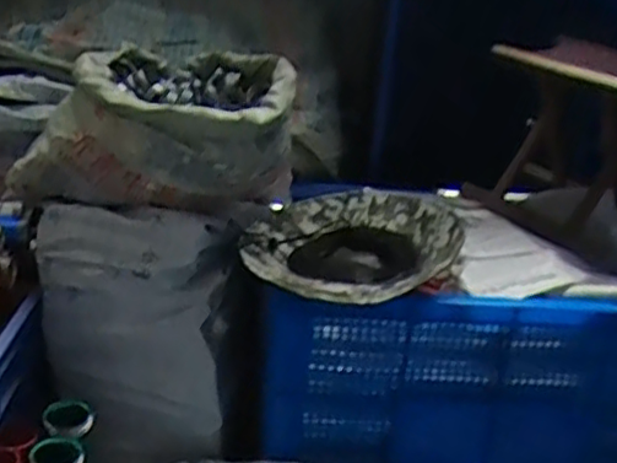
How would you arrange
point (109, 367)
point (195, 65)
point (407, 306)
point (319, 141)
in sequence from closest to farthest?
point (407, 306) < point (109, 367) < point (195, 65) < point (319, 141)

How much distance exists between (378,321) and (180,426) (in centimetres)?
37.8

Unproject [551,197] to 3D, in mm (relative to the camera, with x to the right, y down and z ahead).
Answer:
(416, -59, 1302)

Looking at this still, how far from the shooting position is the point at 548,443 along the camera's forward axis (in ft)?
3.964

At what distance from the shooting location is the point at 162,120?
3.561 ft

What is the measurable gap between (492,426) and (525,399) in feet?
0.234

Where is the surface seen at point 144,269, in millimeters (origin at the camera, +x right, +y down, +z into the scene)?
(-257, 59, 1158)

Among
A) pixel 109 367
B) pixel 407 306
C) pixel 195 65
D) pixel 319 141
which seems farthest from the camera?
pixel 319 141

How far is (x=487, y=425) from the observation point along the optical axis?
120.4 cm

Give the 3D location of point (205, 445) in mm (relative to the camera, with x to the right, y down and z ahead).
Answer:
(-170, 351, 1221)

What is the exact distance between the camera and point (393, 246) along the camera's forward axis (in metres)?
1.199

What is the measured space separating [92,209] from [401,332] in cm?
51.9

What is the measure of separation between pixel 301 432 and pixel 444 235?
0.397m

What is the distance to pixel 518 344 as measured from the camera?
3.699ft

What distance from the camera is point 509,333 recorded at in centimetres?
110.5

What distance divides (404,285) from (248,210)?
1.117 feet

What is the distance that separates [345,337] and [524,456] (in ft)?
1.215

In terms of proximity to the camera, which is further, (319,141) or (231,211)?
(319,141)

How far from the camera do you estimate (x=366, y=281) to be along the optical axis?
1.068 m

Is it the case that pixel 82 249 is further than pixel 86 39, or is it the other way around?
pixel 86 39

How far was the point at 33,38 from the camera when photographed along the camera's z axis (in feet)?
4.666

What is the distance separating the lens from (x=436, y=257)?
3.543 ft

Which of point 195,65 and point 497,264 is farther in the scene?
point 195,65
